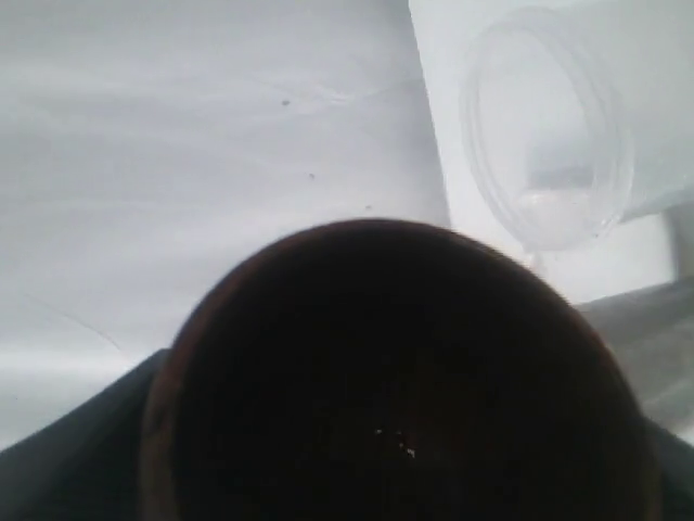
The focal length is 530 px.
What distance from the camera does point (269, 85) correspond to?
2.065 ft

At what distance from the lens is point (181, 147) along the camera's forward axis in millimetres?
617

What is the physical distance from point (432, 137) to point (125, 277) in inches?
16.65

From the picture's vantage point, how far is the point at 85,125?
1.928 ft

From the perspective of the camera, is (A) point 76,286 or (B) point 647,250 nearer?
(B) point 647,250

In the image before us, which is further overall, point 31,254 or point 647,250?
point 31,254

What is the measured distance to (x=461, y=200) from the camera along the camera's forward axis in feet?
2.381

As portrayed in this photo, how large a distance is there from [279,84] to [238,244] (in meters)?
0.200

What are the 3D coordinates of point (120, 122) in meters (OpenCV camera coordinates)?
(-0.248, -0.126, 0.594)

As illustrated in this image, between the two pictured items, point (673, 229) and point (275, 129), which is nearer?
point (673, 229)

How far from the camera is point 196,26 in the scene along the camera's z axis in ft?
1.944

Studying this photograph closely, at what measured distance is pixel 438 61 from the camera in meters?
0.660

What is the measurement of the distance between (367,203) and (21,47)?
41.8 centimetres

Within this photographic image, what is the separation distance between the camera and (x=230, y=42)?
606 mm

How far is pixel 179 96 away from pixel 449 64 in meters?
0.315

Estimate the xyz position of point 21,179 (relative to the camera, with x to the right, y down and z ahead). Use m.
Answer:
(-0.355, -0.062, 0.591)

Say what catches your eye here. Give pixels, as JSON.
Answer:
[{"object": "clear cylinder", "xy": [548, 124]}]

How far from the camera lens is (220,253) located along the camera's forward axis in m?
0.657
